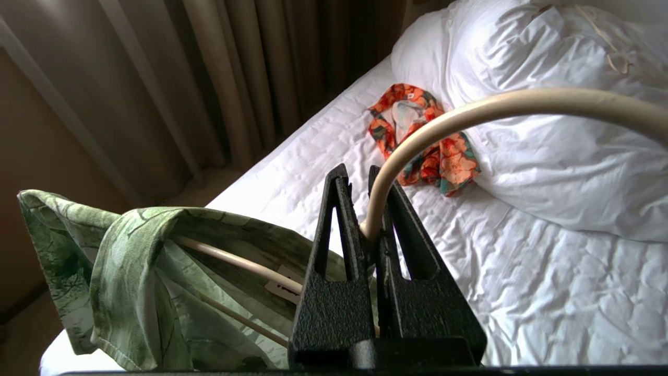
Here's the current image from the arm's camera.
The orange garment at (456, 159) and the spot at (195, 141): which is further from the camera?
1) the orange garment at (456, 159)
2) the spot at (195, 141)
2
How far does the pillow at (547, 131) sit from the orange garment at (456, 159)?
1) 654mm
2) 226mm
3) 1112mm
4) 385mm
2
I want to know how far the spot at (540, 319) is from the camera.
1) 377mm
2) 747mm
2
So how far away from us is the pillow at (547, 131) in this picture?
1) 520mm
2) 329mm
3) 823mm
3
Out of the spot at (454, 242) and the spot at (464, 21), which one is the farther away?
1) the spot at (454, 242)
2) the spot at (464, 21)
2
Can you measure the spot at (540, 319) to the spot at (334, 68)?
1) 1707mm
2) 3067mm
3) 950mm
1
